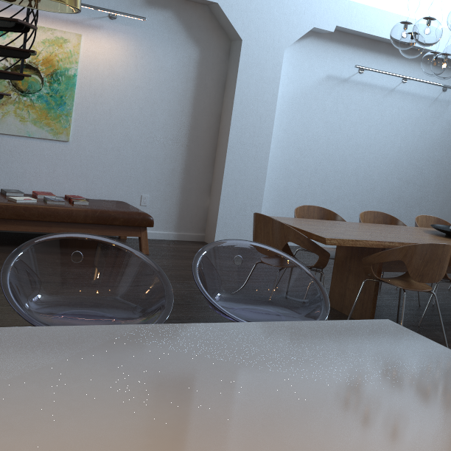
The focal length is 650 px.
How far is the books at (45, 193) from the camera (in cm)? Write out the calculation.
Opposite edges: (31, 194), (55, 196)
True size ~ 25.1 cm
Apparent size = sqrt((55 - 31)**2 + (196 - 194)**2) = 24 px
Depth = focal length * true size / apparent size = 650 * 25.1 / 24 = 679.8 cm
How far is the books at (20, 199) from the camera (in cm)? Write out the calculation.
Opposite edges: (8, 199), (37, 200)
True size ~ 28.4 cm
Apparent size = sqrt((37 - 8)**2 + (200 - 199)**2) = 29 px
Depth = focal length * true size / apparent size = 650 * 28.4 / 29 = 636.6 cm
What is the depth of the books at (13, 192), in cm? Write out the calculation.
Opposite edges: (0, 192), (24, 193)
True size ~ 25.1 cm
Apparent size = sqrt((24 - 0)**2 + (193 - 192)**2) = 24 px
Depth = focal length * true size / apparent size = 650 * 25.1 / 24 = 679.8 cm
